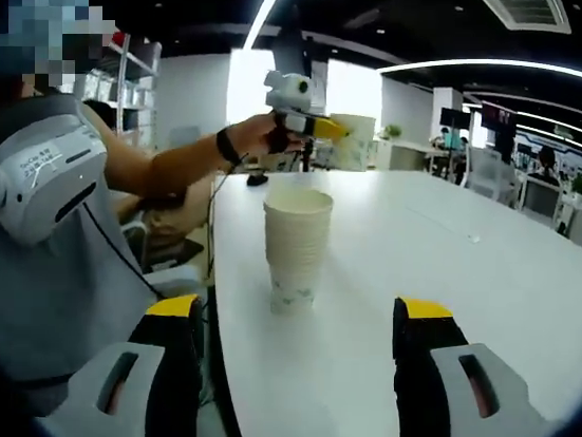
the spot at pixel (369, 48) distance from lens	3.44 m.
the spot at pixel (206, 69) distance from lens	3.92 m.
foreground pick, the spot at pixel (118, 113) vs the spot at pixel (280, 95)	The spot at pixel (280, 95).
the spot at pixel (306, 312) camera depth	0.28 m.
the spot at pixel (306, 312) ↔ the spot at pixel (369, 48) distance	5.08 m.
